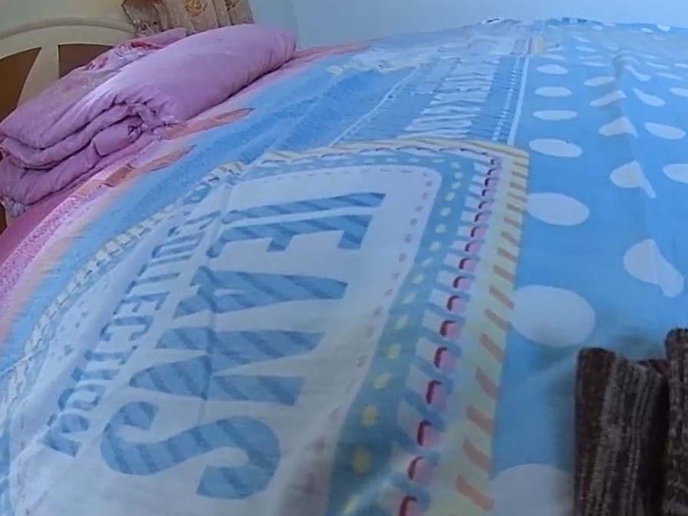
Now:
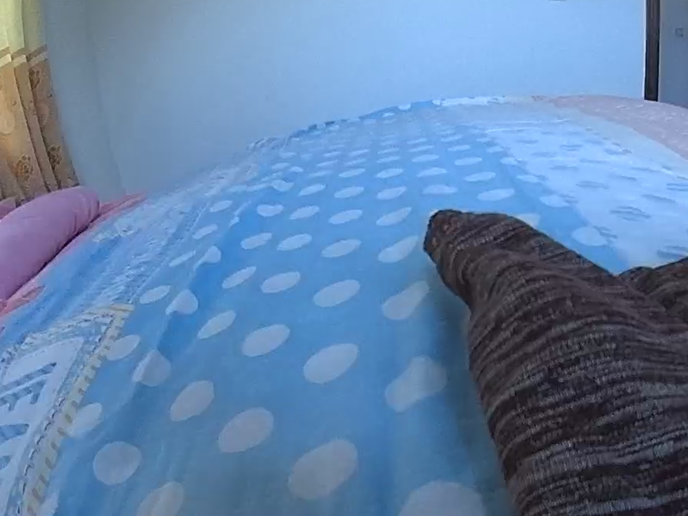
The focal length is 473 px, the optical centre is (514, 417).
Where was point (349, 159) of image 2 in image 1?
[685, 70]
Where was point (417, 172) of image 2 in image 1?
out of view
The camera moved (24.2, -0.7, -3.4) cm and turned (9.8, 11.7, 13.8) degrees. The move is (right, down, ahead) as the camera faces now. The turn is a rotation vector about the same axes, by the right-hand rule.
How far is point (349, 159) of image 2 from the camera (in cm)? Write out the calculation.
In image 1: (685, 70)
Lens distortion: too large to triangulate
Depth by eye ≈ 55.6 cm
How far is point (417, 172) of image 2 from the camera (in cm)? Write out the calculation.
In image 1: out of view, so can't triangulate
Depth by eye ≈ 45.5 cm
